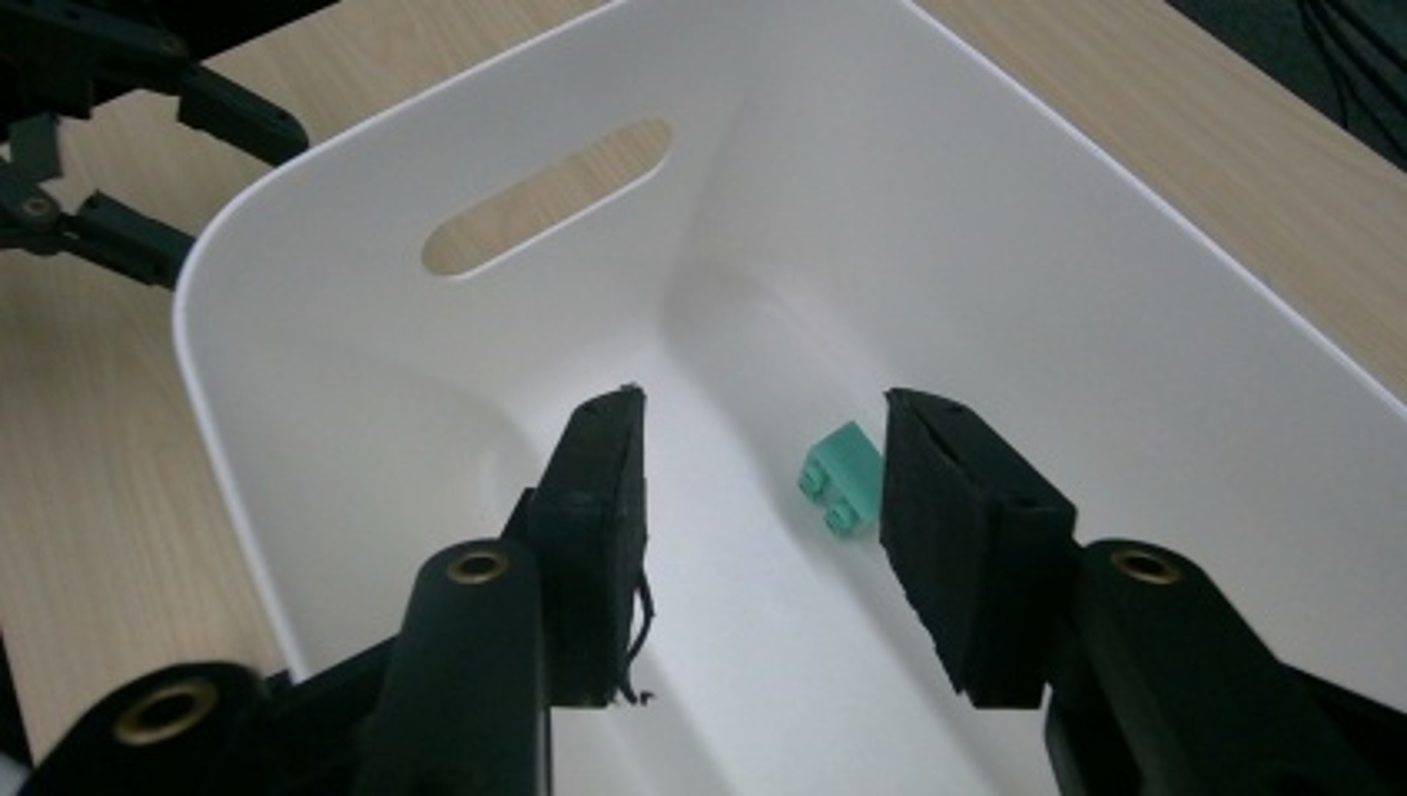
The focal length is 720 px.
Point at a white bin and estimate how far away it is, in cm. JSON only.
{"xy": [881, 237], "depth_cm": 23.5}
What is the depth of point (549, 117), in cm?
18.9
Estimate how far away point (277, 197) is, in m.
0.159
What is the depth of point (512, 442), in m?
0.281
